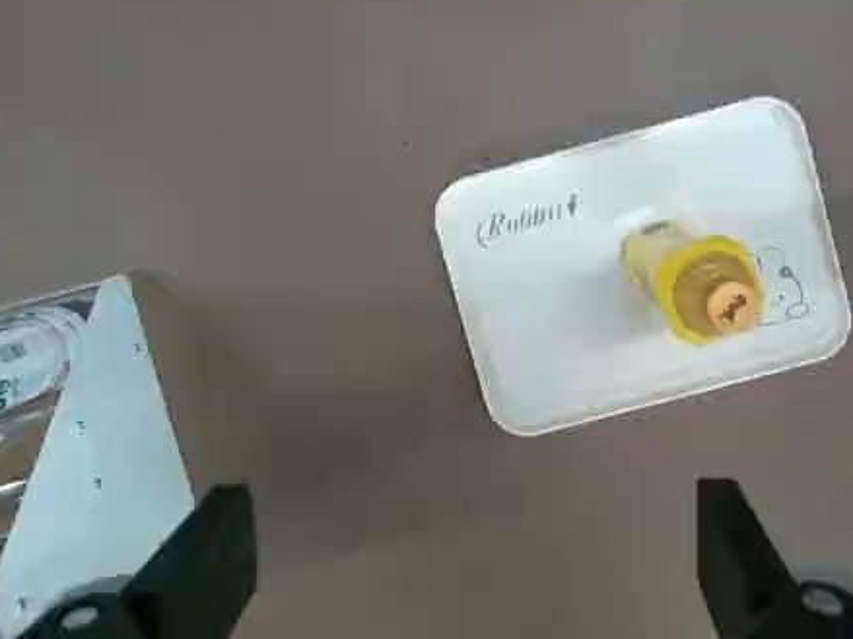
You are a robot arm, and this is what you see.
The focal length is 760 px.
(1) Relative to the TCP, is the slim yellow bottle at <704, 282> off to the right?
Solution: yes
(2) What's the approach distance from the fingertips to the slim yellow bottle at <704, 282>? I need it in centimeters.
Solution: The slim yellow bottle at <704, 282> is 27 centimeters ahead.
